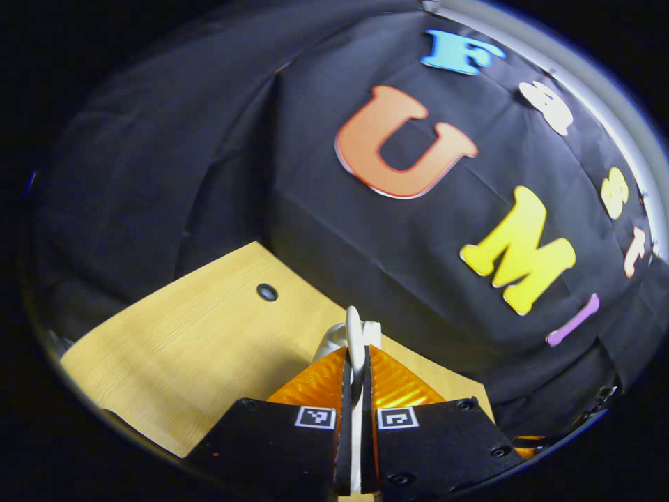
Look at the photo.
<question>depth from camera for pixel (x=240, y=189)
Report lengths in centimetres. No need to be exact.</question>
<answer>53 centimetres</answer>
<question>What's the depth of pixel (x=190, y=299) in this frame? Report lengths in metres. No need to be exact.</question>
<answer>0.31 metres</answer>
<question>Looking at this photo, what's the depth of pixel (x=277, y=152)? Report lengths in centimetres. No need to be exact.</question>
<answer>47 centimetres</answer>
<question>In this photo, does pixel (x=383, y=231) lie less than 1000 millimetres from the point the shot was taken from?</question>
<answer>yes</answer>
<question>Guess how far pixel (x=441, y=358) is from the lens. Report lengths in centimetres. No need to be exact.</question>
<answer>57 centimetres</answer>
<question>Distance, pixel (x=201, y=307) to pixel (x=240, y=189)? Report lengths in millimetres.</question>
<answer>355 millimetres</answer>
